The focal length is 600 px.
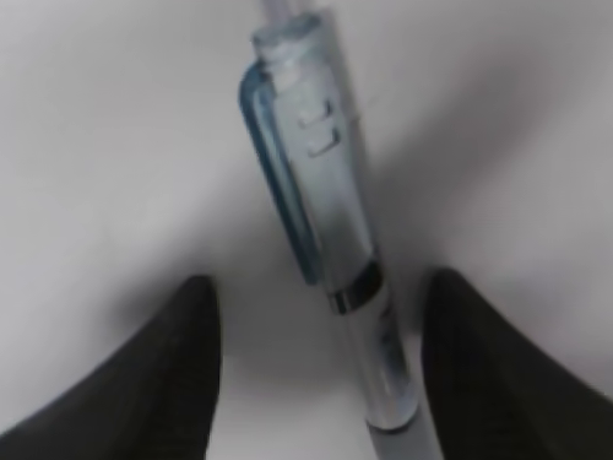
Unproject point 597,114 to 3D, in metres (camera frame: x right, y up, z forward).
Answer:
(0.048, 0.019, 0.097)

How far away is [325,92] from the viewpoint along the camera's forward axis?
0.298 ft

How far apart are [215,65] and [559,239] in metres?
0.069

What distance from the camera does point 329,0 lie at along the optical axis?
8.7cm

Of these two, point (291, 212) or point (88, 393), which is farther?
point (291, 212)

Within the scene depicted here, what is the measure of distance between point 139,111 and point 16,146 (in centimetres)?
2.1

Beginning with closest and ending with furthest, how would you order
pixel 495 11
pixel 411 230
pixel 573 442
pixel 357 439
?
pixel 573 442
pixel 495 11
pixel 411 230
pixel 357 439

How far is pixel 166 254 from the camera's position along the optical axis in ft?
0.363

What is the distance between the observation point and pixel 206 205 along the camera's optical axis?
0.105 m

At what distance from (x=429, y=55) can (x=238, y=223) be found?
0.143 ft

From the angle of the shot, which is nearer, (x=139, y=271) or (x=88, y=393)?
(x=88, y=393)

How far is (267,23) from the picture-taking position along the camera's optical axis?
0.088m

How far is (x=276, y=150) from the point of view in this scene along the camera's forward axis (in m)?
0.096

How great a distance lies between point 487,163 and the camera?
10.1 centimetres

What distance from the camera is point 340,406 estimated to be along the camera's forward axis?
0.436 feet

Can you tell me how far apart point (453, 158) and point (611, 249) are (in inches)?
1.46

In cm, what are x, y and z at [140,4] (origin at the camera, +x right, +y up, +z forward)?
(-2.4, 3.3, 8.7)

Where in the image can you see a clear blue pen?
(318, 193)
